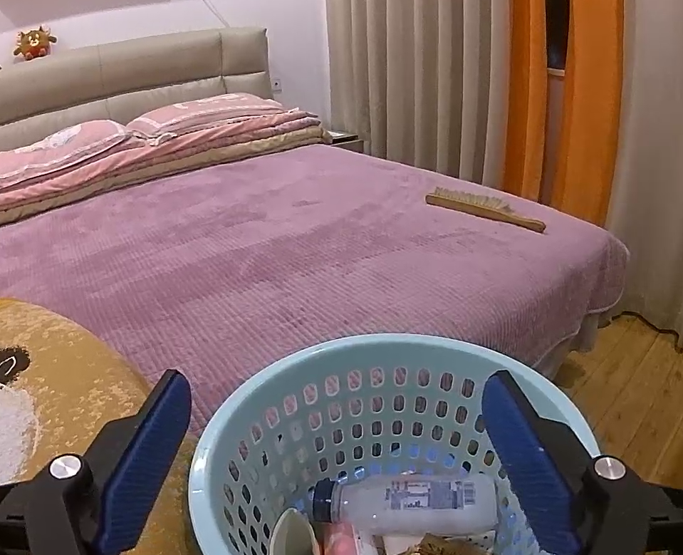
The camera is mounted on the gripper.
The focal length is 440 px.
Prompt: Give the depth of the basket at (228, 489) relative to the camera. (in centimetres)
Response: 26.8 centimetres

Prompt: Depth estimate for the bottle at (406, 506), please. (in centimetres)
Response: 34.5 centimetres

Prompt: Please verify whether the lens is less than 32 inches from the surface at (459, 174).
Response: No

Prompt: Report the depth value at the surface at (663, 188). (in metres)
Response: 1.256 metres

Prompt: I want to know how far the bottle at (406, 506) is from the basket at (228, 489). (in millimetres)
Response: 164 millimetres

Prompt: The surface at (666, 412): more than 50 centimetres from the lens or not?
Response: Yes

